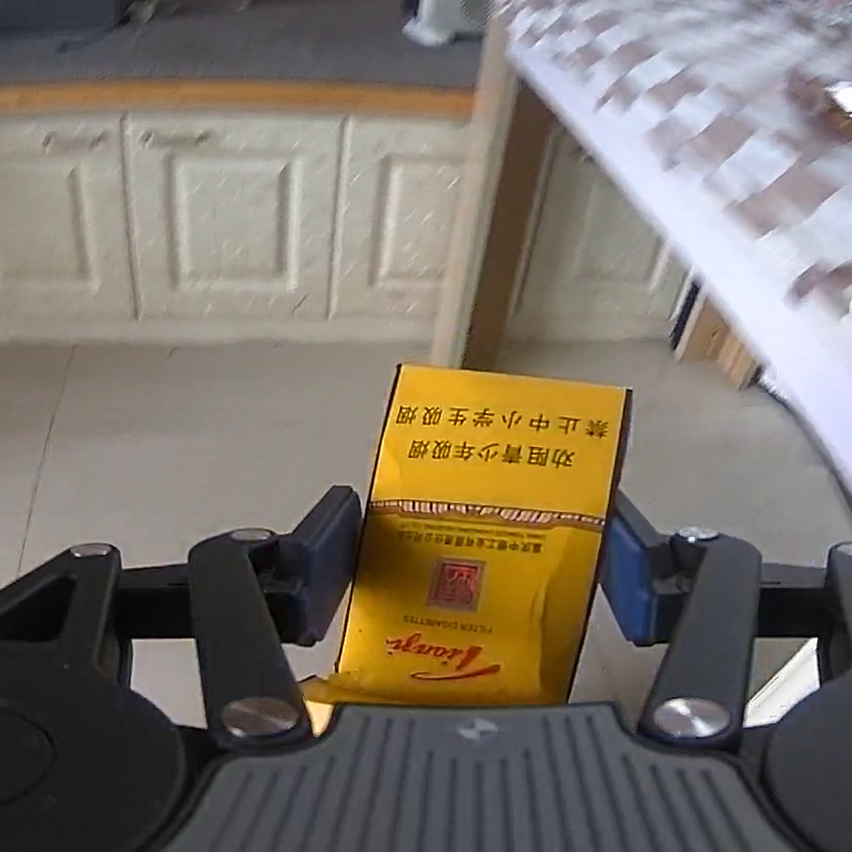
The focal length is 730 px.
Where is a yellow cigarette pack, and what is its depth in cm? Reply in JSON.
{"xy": [477, 540], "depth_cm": 13.2}
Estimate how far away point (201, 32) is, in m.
1.092
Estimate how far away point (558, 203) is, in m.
1.241
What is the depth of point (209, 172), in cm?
107.0
